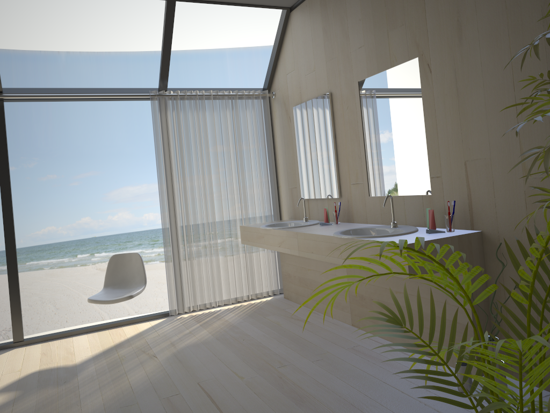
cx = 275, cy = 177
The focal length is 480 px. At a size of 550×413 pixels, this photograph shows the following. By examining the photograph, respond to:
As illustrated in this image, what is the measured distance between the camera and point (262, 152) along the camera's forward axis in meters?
4.84

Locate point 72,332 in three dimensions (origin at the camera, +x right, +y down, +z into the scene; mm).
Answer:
(-1742, 1331, 4095)

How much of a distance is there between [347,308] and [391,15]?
7.11 feet

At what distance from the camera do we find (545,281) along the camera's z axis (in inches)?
90.5

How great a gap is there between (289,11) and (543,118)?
2.76 m

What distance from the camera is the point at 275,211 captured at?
15.9 ft

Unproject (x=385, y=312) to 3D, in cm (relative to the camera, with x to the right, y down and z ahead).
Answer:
(76, 92, 326)

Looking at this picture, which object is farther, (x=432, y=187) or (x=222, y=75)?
(x=222, y=75)

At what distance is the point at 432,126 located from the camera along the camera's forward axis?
9.53ft

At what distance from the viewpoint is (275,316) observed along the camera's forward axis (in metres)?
4.12

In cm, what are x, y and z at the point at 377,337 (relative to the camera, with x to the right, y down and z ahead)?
(72, 112, 333)

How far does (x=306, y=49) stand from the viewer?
422 cm

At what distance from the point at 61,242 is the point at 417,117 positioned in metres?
12.7

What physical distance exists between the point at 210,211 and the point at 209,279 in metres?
0.65

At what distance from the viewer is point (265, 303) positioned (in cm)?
462

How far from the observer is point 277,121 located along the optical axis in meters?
4.88

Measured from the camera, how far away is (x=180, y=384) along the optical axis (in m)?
2.84

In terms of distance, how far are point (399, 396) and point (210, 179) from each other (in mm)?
2709

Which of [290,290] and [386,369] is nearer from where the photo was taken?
[386,369]

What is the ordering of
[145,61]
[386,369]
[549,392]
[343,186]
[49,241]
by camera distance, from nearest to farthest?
[549,392] < [386,369] < [343,186] < [49,241] < [145,61]

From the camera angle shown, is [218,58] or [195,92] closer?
[195,92]

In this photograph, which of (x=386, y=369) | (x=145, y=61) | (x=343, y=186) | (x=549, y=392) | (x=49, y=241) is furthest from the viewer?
(x=145, y=61)

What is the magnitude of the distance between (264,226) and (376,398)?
1.89m
